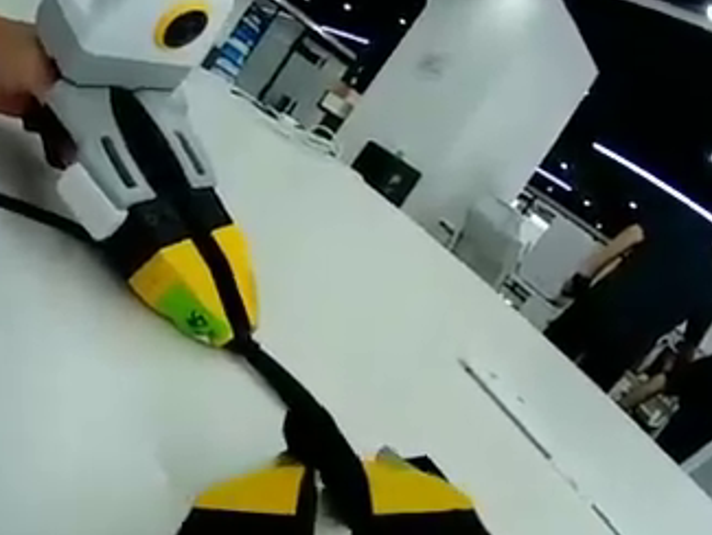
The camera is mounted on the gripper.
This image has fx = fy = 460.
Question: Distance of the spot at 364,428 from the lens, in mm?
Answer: about 212 mm

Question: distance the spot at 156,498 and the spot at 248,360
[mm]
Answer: about 90 mm

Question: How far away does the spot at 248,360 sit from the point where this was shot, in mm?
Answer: about 195 mm

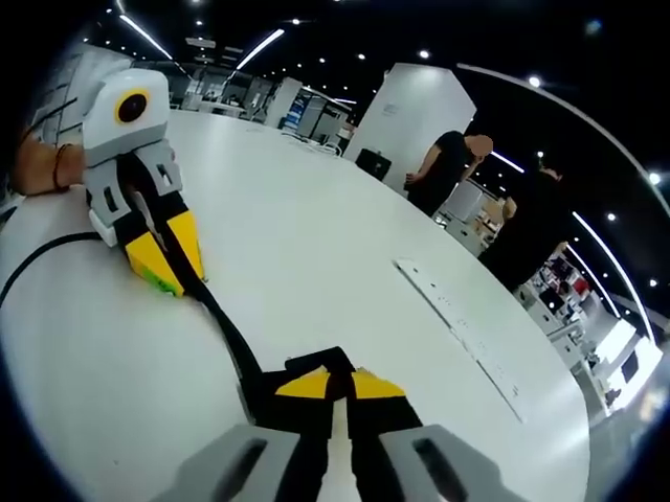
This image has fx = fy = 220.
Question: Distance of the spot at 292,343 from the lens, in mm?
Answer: about 136 mm

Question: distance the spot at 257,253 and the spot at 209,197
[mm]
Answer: about 117 mm

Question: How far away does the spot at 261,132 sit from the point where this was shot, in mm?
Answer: about 869 mm

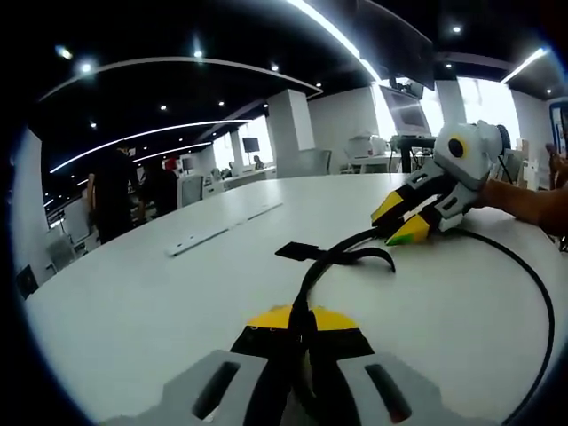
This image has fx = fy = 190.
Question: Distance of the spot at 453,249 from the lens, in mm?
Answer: about 151 mm

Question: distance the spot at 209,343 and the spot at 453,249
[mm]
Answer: about 248 mm

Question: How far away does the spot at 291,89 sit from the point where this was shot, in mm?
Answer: about 3793 mm

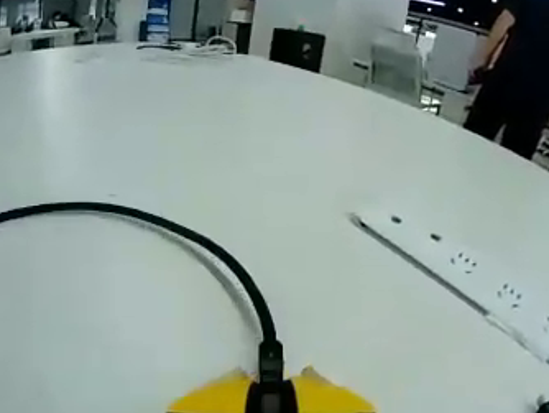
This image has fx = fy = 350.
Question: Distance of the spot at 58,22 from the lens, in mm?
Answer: about 4799 mm

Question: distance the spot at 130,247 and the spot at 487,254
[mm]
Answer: about 261 mm

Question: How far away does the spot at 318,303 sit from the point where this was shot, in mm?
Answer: about 175 mm

